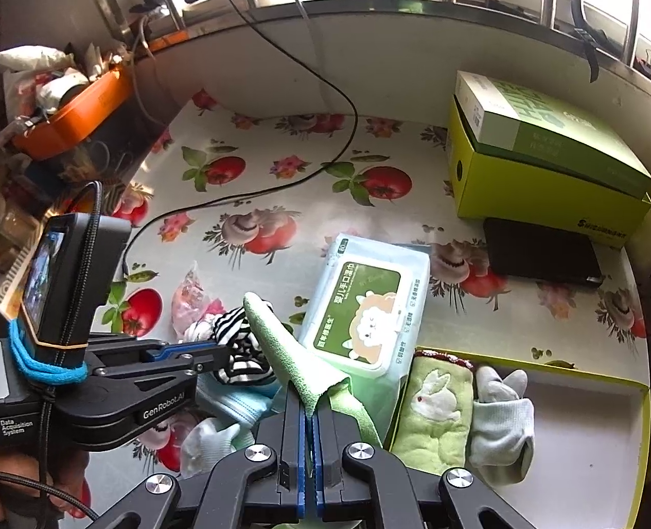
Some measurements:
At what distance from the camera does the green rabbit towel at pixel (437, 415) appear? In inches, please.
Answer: 7.9 in
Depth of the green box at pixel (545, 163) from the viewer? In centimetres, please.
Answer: 26.1 cm
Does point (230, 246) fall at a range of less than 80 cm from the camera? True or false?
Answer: true
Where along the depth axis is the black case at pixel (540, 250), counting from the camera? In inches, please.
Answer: 12.2 in
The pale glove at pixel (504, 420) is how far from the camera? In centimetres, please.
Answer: 18.7 cm
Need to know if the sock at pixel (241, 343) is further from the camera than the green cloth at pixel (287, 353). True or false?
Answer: true
